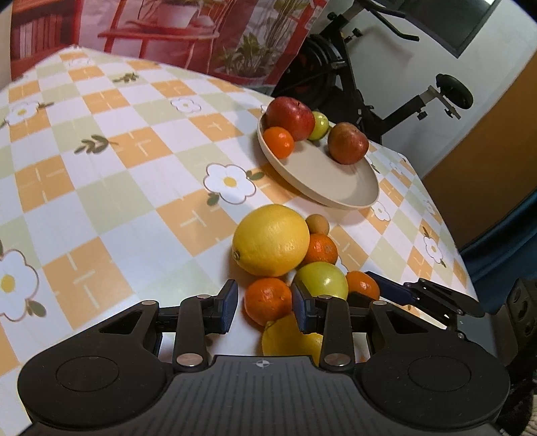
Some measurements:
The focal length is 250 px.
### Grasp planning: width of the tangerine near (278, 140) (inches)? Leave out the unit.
1.6

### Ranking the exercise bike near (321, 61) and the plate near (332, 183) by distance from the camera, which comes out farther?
exercise bike

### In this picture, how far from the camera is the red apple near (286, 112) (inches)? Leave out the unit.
11.5

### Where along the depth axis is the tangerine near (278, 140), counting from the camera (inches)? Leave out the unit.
11.2

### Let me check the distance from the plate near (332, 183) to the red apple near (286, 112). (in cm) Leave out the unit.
11.3

